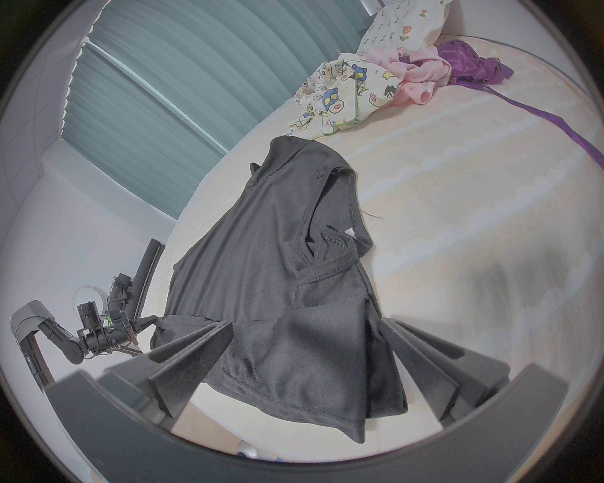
For the surface at [427, 207] versus the surface at [244, 170], closer to the camera is the surface at [427, 207].
In the real scene, the surface at [243, 128] and the surface at [427, 207] are separated by 1707mm, point to point.
The surface at [234, 249] has a depth from the camera of 259mm.
In this image, the depth of the surface at [239, 195] is roughly 391mm.
The segment joining the surface at [411, 139] and the surface at [307, 138] has a length of 213mm.
The scene depth at the surface at [243, 128] is 1302mm.
The distance of the surface at [234, 249] from the surface at [239, 195] is about 192mm.
The surface at [307, 138] sits 302mm from the camera.
